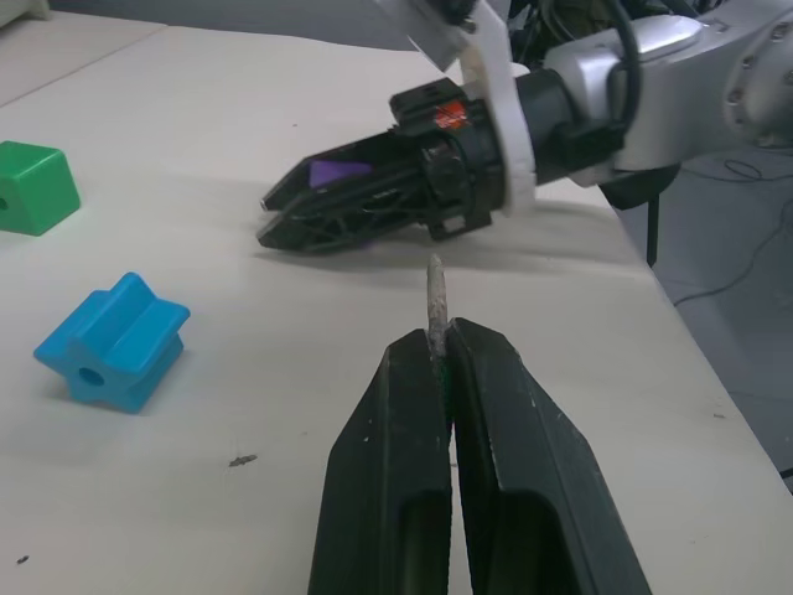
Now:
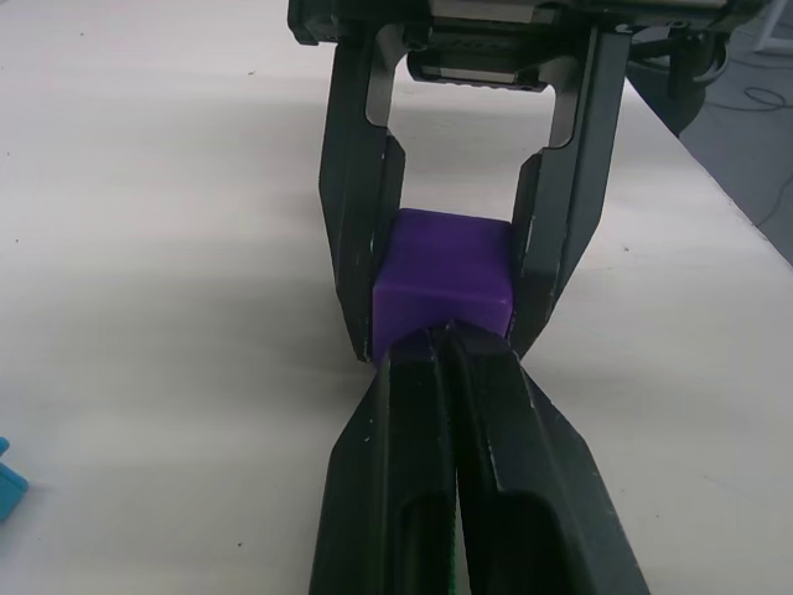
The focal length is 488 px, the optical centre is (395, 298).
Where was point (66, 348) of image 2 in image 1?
[189, 286]
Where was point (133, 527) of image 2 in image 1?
[242, 377]
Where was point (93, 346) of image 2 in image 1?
[206, 286]
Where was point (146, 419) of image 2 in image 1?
[244, 327]
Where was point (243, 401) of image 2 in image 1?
[303, 322]
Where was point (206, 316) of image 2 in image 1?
[276, 276]
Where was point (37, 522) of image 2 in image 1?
[187, 370]
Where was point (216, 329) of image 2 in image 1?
[283, 283]
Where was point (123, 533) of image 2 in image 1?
[237, 379]
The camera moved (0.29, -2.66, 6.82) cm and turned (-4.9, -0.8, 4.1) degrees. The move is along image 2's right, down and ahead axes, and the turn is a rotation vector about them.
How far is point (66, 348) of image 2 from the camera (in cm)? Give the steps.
In image 1: (189, 286)
Lens distortion: small
With the camera's turn undone = (189, 286) rotated by (4.9, 0.8, -4.1) degrees = (194, 259)
Disparity in x = 194 − 66 = 128 px
Pixels from centre = 194 − 395 = -201 px
Depth = (focal length × move right − pixels from centre × move ahead) ÷ disparity = (488 × 0.29 − (-201) × 6.82) ÷ 128 = (141.52 − (-1370.82)) ÷ 128 = 1512.34 ÷ 128 = 11.8 cm
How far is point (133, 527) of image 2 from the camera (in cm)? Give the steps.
In image 1: (242, 377)
Lens distortion: small
With the camera's turn undone = (242, 377) rotated by (4.9, 0.8, -4.1) degrees = (256, 345)
Disparity in y = 345 − 527 = -182 px
Pixels from centre = 345 − 298 = 47 px
Depth = (focal length × move down − pixels from centre × move ahead) ÷ disparity = (488 × (-2.66) − 47 × 6.82) ÷ (-182) = (-1298.08 − 320.54) ÷ (-182) = -1618.62 ÷ (-182) = 8.9 cm
